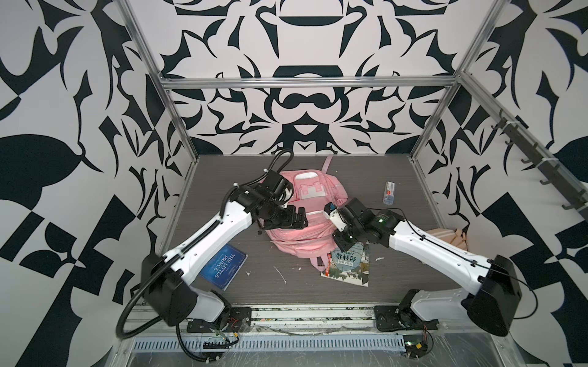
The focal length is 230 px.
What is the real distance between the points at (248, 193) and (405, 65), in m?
0.829
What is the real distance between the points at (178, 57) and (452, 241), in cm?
128.8
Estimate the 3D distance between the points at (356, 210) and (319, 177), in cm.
48.8
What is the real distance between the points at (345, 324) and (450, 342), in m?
0.320
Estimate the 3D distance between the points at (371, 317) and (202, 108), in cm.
108.4
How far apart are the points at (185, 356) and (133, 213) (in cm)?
49.5
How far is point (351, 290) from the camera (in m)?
0.820
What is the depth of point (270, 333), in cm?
73.0
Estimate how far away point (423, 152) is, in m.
1.234
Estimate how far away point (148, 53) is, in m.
0.862
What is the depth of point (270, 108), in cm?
108.0
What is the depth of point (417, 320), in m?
0.650
